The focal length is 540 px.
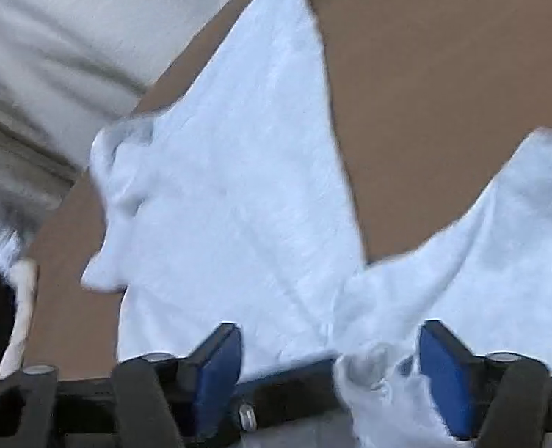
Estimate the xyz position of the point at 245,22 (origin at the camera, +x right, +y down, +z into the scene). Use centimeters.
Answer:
(-3.2, -19.5, 51.0)

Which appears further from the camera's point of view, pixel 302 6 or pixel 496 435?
pixel 302 6

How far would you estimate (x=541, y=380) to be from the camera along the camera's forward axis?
8.5 centimetres

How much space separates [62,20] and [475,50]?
888 mm

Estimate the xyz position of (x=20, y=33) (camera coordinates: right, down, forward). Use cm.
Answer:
(-53.7, -38.9, 101.3)

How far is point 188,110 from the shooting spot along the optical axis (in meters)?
0.549

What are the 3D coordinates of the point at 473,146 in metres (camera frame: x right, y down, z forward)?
(0.091, -0.036, 0.242)

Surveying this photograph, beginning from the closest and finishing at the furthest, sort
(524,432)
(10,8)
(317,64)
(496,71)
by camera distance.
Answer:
(524,432)
(496,71)
(317,64)
(10,8)

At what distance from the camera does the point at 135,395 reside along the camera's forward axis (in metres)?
0.086

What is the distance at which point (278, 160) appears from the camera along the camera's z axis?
0.369 meters

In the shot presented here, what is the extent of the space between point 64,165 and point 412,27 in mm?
1492

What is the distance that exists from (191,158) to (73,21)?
2.064 feet

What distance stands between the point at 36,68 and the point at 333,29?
0.933 m

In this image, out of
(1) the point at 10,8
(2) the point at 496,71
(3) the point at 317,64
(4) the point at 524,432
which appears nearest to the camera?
(4) the point at 524,432

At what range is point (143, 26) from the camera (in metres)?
0.931

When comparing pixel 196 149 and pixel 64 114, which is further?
pixel 64 114

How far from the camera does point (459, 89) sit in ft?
0.878

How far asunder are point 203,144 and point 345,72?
6.45 inches

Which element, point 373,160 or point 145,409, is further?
point 373,160

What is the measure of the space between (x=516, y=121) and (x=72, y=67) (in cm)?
103.5

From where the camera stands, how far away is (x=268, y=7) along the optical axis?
48.2 centimetres

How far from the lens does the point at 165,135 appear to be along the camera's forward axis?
56.0cm

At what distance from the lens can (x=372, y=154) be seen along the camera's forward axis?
0.303 m
